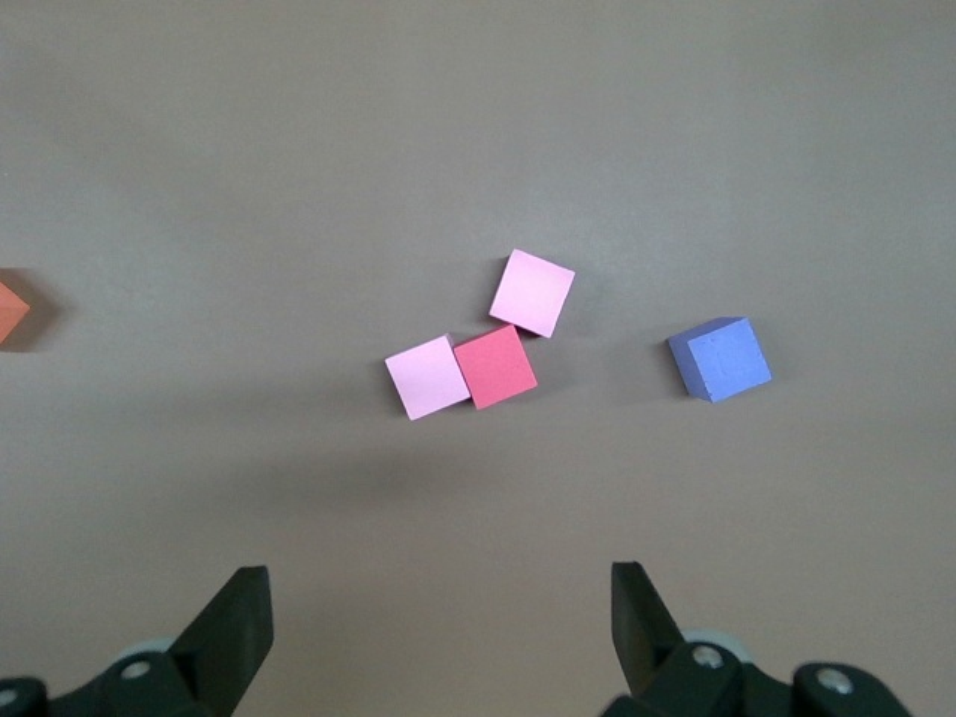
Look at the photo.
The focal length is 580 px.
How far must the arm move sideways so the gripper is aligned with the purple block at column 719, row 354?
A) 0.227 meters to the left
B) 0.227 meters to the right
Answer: B)
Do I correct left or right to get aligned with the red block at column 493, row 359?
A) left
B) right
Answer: B)
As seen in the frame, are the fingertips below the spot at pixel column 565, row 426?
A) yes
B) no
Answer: A)
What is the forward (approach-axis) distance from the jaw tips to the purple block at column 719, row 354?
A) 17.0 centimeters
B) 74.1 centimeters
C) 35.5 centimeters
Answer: C)
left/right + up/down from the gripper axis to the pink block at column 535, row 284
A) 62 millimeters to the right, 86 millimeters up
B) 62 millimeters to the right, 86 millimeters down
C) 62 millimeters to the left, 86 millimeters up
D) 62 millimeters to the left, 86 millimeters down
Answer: A)
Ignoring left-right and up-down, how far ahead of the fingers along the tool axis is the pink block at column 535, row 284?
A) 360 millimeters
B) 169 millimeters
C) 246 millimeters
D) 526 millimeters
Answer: A)
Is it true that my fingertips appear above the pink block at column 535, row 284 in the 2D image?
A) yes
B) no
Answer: B)
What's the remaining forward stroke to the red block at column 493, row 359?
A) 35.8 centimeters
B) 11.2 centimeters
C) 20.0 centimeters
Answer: A)
